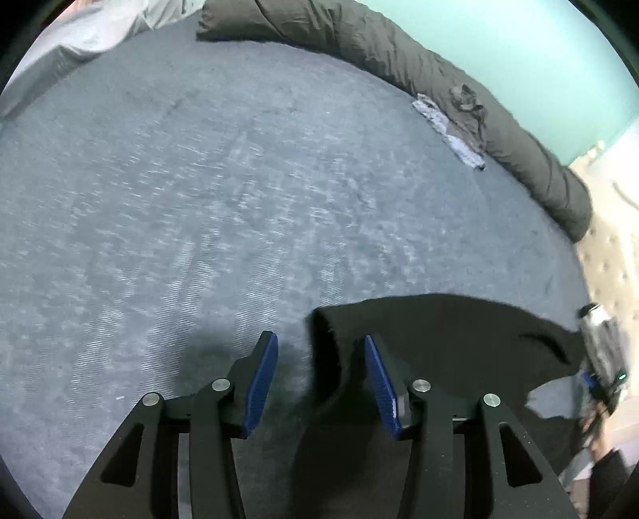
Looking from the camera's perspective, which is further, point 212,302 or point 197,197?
point 197,197

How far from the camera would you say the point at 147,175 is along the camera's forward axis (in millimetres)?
172

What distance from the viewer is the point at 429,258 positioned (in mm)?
264

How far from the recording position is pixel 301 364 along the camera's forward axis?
16.4 cm

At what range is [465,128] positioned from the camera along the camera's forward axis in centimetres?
53.5

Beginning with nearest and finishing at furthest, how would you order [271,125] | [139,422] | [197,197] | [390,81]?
[139,422]
[197,197]
[271,125]
[390,81]

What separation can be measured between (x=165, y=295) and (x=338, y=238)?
0.499ft

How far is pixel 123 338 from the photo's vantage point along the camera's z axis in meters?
0.12

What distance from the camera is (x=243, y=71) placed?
1.006 feet

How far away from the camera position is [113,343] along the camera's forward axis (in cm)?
11.5

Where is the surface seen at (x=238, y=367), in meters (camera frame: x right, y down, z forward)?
(-0.031, 0.036, 0.086)

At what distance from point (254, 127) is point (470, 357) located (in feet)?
1.12

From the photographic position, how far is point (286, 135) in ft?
0.86

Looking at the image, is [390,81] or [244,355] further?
[390,81]

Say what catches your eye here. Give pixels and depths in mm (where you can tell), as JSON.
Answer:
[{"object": "quilted headboard", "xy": [611, 256]}, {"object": "rolled dark grey duvet", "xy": [399, 52]}, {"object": "blue-grey bed cover", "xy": [200, 200], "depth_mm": 184}, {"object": "small grey-white cloth", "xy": [443, 126], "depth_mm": 500}, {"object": "black garment", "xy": [439, 339], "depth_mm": 193}, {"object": "turquoise wall", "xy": [519, 60]}]

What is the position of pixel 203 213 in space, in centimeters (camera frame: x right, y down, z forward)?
(-9.5, -4.7, 18.0)

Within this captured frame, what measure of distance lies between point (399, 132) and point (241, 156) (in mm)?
304

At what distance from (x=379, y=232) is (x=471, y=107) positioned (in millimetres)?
643
